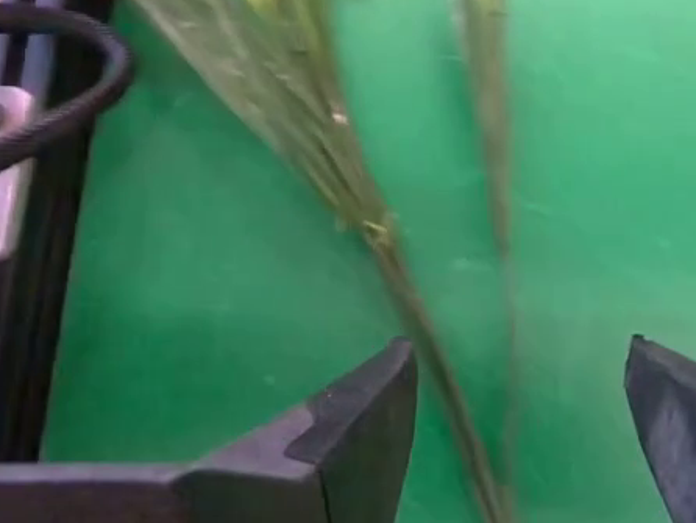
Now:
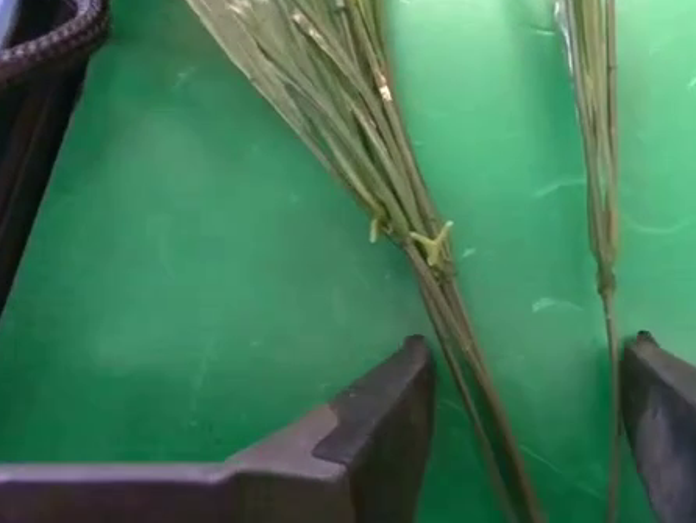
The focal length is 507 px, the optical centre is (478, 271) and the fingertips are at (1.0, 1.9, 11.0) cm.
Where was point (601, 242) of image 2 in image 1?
[499, 227]
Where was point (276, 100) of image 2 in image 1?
[262, 134]
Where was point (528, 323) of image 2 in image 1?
[455, 278]
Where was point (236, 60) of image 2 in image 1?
[230, 104]
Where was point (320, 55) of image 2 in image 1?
[288, 93]
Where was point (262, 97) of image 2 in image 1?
[250, 131]
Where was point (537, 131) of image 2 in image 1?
[457, 138]
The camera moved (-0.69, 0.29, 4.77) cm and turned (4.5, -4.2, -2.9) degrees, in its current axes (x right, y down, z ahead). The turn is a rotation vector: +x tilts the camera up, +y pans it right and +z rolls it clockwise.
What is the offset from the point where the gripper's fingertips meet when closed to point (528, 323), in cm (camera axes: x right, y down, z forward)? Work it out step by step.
Same point in image 1: (455, 278)
Lens distortion: small
With the camera's turn undone = (455, 278) rotated by (-4.5, 4.2, 2.9) degrees = (491, 318)
Shift in x = 491 − 528 = -37 px
Pixels from centre = 491 − 478 = 13 px
Depth = (focal length × move right − pixels from centre × move ahead) / shift = (507 × (-0.69) − 13 × 4.77) / (-37) = (-349.83 − 62.01) / (-37) = -411.84 / (-37) = 11.1 cm
Right of the camera = (x − centre x) × depth / focal length = (528 − 478) × 11.1 / 507 = 1.1 cm
Down from the camera = (y − centre y) × depth / focal length = (323 − 271) × 11.1 / 507 = 1.1 cm
Offset = (right, down, depth) − fingertips = (1.1, 1.1, 11.1) − (1.0, 1.9, 11.0) = (0.1, -0.8, 0.1) cm
Would closing now pinch that exact spot? yes
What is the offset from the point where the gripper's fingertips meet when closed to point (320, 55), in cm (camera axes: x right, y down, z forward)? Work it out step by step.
Same point in image 1: (288, 93)
Lens distortion: small
With the camera's turn undone = (288, 93) rotated by (-4.5, 4.2, 2.9) degrees = (341, 132)
Shift in y = 132 − 55 = 77 px
Pixels from centre = 132 − 271 = -139 px
Depth = (focal length × move down − pixels from centre × move ahead) / shift = (507 × 0.29 − (-139) × 4.77) / 77 = (147.03 − (-663.03)) / 77 = 810.06 / 77 = 10.5 cm
Right of the camera = (x − centre x) × depth / focal length = (320 − 478) × 10.5 / 507 = -3.3 cm
Down from the camera = (y − centre y) × depth / focal length = (55 − 271) × 10.5 / 507 = -4.5 cm
Offset = (right, down, depth) − fingertips = (-3.3, -4.5, 10.5) − (1.0, 1.9, 11.0) = (-4.3, -6.4, -0.5) cm
Would closing now pinch that exact spot? no
